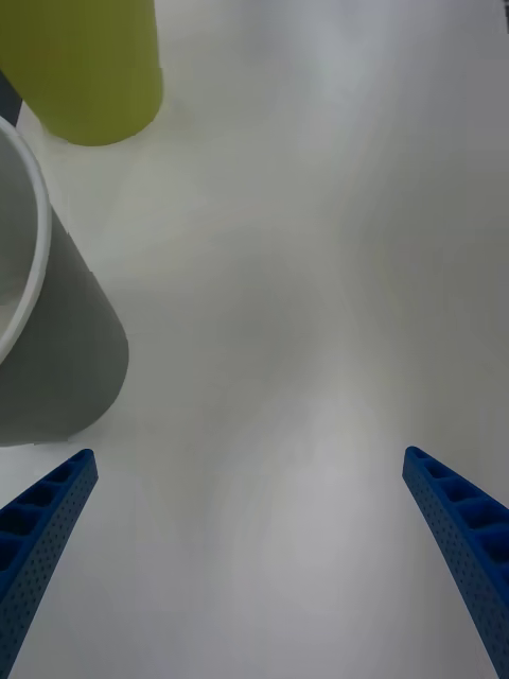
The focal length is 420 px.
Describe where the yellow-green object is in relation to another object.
The yellow-green object is next to the gray cup-like container, on the pale surface.
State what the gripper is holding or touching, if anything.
Nothing
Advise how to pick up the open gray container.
Line up the fingers on either side of its wall or around its body and grip gently so it does not tip over.
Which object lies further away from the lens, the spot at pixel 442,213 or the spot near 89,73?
spot at pixel 442,213
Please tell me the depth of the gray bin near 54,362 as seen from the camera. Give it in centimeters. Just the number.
24.2
